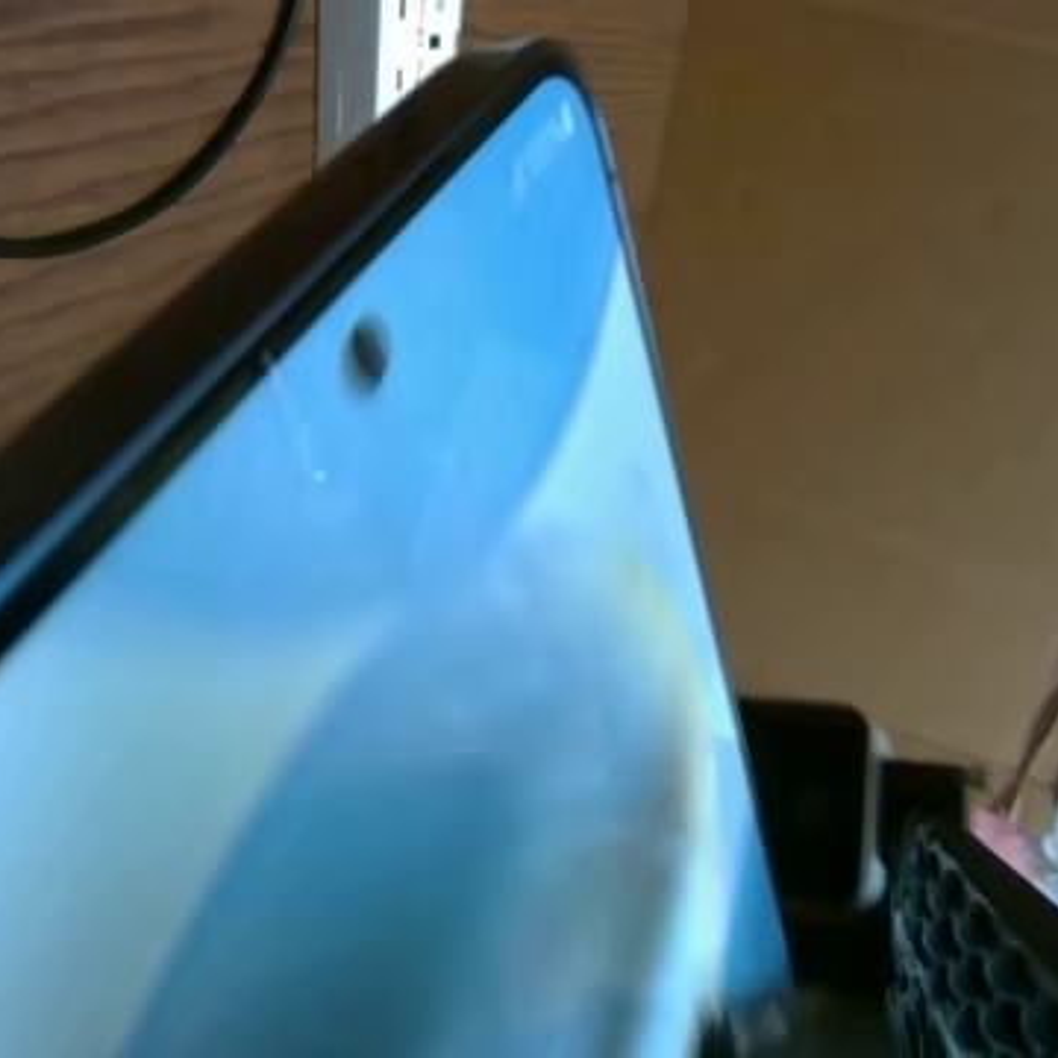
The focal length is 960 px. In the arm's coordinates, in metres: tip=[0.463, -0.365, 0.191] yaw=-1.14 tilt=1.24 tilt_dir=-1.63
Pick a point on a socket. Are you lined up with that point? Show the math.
Socket: at (362, 72)
Where the gripper would land if lowered vertically: left of the picture
Offset right in the picture ≈ 0.233 m
Offset up in the picture ≈ -0.062 m
Picture right, in the arm's axes = (cos(yaw), sin(yaw)) = (cos(-1.14), sin(-1.14)) = (0.418, -0.909)
Picture up, in the arm's axes = (-sin(yaw), cos(yaw)) = (0.909, 0.418)
Move = offset right × picture right + offset up × picture up = 0.233 × (0.418, -0.909) + (-0.062) × (0.909, 0.418) = (0.041, -0.238) m
Goal = tip + move = (0.463, -0.365) + (0.041, -0.238) = (0.504, -0.603) m
Length of the move = √(0.041² + (-0.238)²) = 0.242 m
Lined up (within 0.02 m)? 0.242 ≥ 0.02, so no
